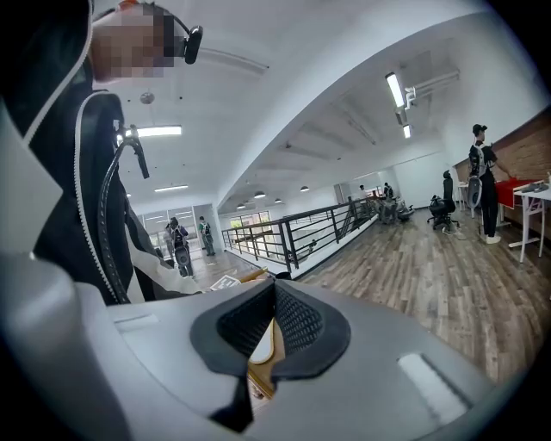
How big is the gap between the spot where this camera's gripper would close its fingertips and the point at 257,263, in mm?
3021

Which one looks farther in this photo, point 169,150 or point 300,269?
point 169,150

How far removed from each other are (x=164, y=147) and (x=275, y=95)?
3.38 m

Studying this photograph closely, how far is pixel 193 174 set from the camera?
4.79m

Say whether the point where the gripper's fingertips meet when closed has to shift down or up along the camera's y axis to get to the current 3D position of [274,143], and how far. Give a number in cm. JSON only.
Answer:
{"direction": "up", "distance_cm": 112.5}

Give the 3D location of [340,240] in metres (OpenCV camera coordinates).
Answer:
(1.674, 0.688, 3.116)

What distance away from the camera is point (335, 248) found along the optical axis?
2.71 metres

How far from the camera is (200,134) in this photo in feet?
9.27

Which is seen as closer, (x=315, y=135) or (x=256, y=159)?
(x=256, y=159)

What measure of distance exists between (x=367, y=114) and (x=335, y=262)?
13.671 ft

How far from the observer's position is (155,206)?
414.9cm

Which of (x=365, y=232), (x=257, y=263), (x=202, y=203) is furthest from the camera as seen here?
(x=202, y=203)

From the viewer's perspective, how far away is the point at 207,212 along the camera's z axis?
526.2 centimetres

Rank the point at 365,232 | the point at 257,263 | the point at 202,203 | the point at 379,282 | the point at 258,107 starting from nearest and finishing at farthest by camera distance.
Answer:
the point at 379,282
the point at 258,107
the point at 257,263
the point at 365,232
the point at 202,203

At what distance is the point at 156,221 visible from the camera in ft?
13.74

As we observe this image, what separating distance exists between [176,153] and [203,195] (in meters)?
2.21

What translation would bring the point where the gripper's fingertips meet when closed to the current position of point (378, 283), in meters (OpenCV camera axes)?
(1.234, 0.782, 1.095)

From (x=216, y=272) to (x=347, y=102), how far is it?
5414 millimetres

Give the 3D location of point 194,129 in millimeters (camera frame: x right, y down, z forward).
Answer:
(-2035, -2108, 2572)

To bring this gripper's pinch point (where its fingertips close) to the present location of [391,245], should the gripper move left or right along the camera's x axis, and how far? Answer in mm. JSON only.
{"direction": "right", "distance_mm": 2276}

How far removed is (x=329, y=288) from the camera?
148.3cm

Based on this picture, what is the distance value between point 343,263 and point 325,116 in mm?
3677

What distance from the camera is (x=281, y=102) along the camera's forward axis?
149.6 cm

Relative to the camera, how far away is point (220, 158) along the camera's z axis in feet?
13.92

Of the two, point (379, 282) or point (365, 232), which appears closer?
point (379, 282)

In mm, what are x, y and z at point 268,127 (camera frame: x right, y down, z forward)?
(-120, -1354, 1813)

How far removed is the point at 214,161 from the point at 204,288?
411.9cm
